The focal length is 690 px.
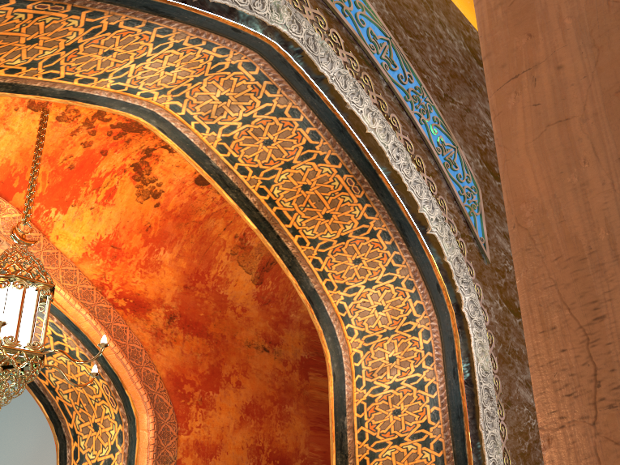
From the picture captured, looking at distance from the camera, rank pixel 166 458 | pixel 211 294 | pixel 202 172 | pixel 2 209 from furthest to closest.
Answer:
pixel 211 294
pixel 166 458
pixel 2 209
pixel 202 172

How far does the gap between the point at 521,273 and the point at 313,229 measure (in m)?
4.17

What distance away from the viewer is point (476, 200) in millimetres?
5597

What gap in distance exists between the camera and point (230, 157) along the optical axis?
4.90 metres

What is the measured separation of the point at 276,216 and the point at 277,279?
3044 mm

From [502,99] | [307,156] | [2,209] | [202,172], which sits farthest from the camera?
[2,209]

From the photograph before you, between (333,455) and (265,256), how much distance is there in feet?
10.5

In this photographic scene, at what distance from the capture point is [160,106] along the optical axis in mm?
4684

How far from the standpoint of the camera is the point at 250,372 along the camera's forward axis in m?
7.69

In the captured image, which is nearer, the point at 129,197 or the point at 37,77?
the point at 37,77

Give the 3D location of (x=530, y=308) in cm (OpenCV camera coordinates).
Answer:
(29, 10, 87)

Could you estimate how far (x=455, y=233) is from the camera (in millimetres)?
5136

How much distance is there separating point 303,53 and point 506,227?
2610 mm

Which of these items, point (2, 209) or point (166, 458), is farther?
point (166, 458)

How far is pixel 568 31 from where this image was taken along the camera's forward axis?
0.99 metres

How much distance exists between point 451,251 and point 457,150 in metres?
1.21

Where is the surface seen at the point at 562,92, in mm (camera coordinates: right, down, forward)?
(355, -206, 955)

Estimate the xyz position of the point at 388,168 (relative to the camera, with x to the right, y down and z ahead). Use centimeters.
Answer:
(51, -43, 467)

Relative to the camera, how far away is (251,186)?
5.02 m

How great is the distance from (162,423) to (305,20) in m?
4.00

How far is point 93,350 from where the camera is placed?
6637 millimetres

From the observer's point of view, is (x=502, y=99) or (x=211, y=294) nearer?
(x=502, y=99)

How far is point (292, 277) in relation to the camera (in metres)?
5.36
